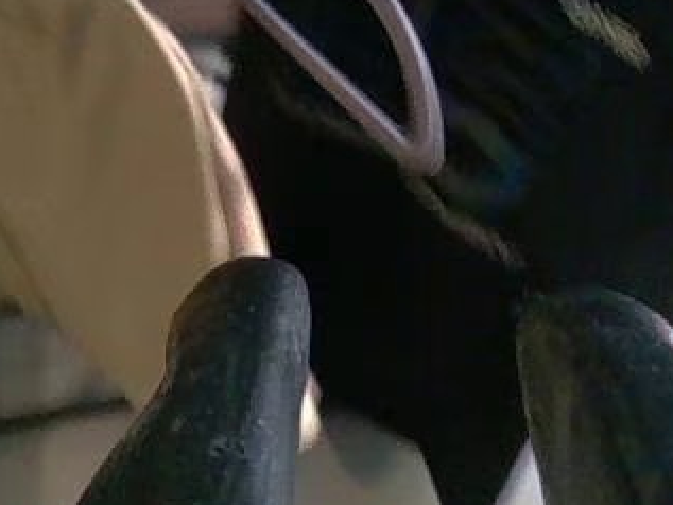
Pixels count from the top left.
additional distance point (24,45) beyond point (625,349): 12.3in.
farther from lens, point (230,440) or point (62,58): Point (62,58).
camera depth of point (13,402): 36.5in.
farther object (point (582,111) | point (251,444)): Point (582,111).
